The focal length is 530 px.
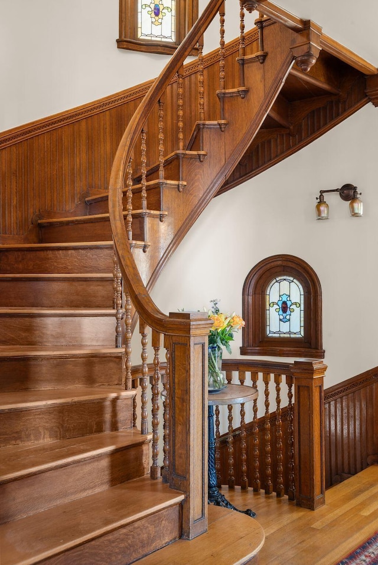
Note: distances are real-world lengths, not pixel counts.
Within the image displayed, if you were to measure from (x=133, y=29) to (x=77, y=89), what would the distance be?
34.9 inches

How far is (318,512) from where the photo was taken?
10.4ft

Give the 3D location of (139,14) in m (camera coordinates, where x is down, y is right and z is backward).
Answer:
(-2.67, -0.49, -5.25)

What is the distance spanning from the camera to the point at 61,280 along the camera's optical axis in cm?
327

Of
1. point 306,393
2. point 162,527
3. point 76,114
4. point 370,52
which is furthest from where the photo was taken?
point 76,114

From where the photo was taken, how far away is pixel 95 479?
7.40 ft

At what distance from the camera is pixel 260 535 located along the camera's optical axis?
2166 millimetres

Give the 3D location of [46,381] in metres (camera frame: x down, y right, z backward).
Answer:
(0.50, -0.72, -2.65)

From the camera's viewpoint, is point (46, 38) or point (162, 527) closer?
point (162, 527)

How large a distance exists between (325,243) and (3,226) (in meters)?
2.87

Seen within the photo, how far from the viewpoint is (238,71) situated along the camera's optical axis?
3.86 meters

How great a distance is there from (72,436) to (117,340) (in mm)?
598

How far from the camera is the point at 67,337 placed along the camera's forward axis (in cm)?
295

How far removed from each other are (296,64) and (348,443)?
3.00m

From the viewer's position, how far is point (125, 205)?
3.99 meters

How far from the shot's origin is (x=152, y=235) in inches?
138

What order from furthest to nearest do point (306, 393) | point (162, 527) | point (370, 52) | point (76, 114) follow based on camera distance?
1. point (76, 114)
2. point (370, 52)
3. point (306, 393)
4. point (162, 527)

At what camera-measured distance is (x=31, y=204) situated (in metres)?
4.68

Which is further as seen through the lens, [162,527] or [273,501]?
[273,501]

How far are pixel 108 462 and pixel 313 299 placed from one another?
307 cm

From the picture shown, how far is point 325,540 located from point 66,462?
1.50 m

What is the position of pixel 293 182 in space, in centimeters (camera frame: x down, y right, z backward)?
(-95, 99, -504)

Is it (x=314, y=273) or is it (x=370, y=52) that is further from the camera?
(x=314, y=273)
